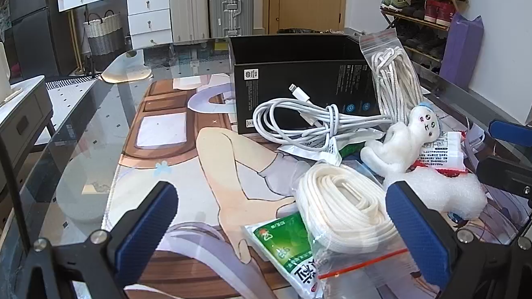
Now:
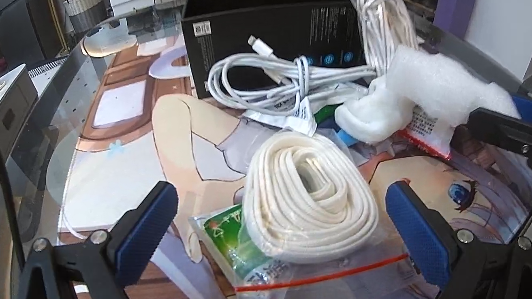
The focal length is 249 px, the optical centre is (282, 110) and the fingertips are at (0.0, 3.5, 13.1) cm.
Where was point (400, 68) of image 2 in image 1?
[409, 116]
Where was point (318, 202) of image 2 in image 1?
[361, 211]
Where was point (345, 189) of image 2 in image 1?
[377, 202]
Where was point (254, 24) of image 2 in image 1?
[293, 74]
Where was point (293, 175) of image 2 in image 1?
[338, 193]
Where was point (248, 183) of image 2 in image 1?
[302, 199]
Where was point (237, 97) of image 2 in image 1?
[282, 133]
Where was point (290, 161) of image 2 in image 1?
[331, 184]
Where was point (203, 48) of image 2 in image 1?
[249, 90]
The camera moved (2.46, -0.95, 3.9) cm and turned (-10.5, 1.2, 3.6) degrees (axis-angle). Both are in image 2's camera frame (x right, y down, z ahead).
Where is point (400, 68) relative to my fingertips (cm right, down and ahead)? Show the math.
Same point in image 1: (409, 116)
Lens distortion: too large to triangulate
Depth by eye ~ 12.3 cm
Right of the camera ~ 6.4 cm
Down from the camera ~ -2.3 cm
Offset = (right, down, depth) - fingertips = (6.4, -2.3, 12.3) - (0.0, 3.5, 13.1) = (6.4, -5.8, -0.8) cm
Would the fingertips close on that exact spot? no
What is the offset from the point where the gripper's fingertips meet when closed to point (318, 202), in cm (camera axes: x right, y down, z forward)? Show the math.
Same point in image 1: (361, 211)
Lens distortion: too large to triangulate
Depth by eye ~ 10.6 cm
Right of the camera ~ 1.6 cm
Down from the camera ~ 4.1 cm
Offset = (right, down, depth) - fingertips = (1.6, 4.1, 10.6) - (0.0, 3.5, 13.1) = (1.6, 0.6, -2.5) cm
Would the fingertips close on that exact spot? maybe
